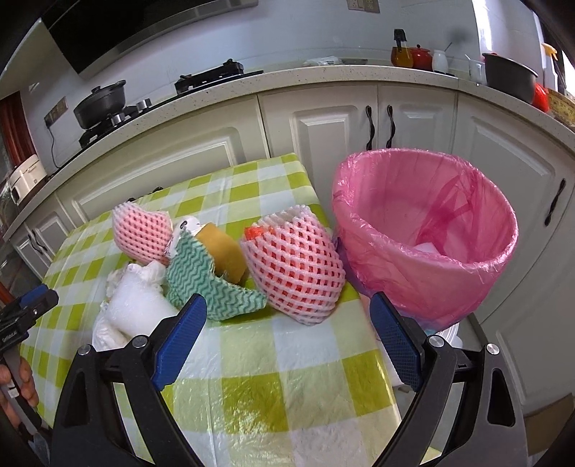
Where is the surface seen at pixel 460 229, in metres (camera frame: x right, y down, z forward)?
(0.281, -0.014, 0.281)

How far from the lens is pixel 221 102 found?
16.14 inches

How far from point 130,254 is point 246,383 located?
22.4 centimetres

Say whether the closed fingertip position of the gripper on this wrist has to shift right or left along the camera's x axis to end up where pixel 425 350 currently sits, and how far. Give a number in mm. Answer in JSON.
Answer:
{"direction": "right", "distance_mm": 52}

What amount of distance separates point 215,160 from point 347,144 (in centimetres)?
34.1

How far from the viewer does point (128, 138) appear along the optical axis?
0.386 meters

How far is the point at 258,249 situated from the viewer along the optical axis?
184 millimetres

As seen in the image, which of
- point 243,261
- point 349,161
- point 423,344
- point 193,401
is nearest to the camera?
point 423,344

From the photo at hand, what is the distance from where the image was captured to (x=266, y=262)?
18.4 cm

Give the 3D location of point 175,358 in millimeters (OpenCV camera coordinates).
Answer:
(-48, 51, 74)

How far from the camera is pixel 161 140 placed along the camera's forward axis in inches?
17.23

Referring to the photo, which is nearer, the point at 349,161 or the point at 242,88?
the point at 349,161

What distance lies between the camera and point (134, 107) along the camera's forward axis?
61.8 centimetres

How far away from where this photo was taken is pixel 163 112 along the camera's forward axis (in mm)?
374

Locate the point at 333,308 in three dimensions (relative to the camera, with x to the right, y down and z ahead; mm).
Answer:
(45, 71, 213)

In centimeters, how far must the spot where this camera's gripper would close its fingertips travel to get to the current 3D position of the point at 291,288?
5.2

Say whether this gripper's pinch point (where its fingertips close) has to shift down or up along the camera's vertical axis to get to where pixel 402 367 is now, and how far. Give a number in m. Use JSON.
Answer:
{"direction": "down", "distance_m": 0.017}

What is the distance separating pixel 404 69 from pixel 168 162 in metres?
0.641

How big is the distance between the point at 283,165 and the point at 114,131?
1.409 feet

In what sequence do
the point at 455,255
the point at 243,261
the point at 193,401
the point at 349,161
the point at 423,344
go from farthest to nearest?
the point at 455,255
the point at 349,161
the point at 243,261
the point at 193,401
the point at 423,344

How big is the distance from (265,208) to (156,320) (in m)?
0.234

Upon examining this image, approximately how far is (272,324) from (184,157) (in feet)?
1.527

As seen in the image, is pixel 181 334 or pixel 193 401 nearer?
pixel 181 334

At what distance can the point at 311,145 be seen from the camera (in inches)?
20.52

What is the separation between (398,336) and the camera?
0.262ft

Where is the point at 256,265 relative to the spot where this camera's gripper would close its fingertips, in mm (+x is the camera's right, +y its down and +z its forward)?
(-29, -13, 60)

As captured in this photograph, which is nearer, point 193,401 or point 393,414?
point 393,414
